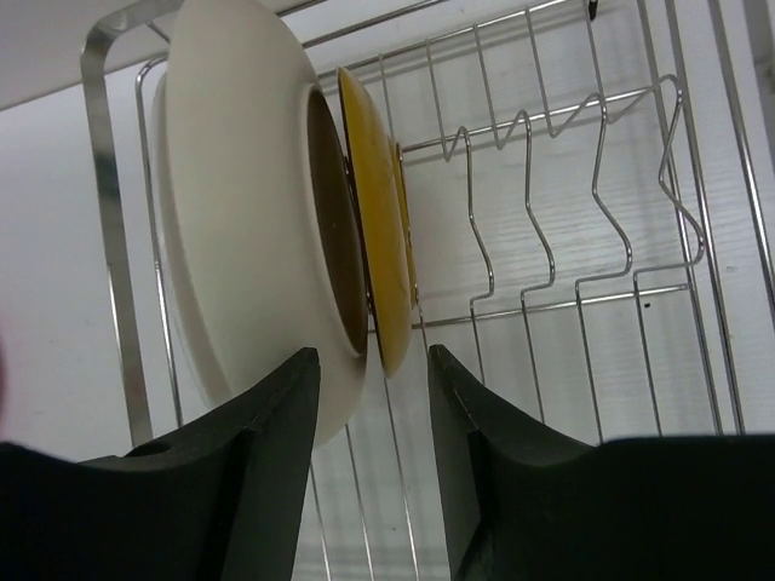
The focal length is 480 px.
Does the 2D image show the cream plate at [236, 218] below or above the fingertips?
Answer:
In the 2D image, the cream plate at [236, 218] is above the fingertips.
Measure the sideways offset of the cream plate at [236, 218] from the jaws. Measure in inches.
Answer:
I'd say 1.5 in left.
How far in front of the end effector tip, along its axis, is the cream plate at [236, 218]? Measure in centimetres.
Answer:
2.1 cm.
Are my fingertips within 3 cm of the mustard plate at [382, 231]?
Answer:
no
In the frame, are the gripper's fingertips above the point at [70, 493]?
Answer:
Yes.
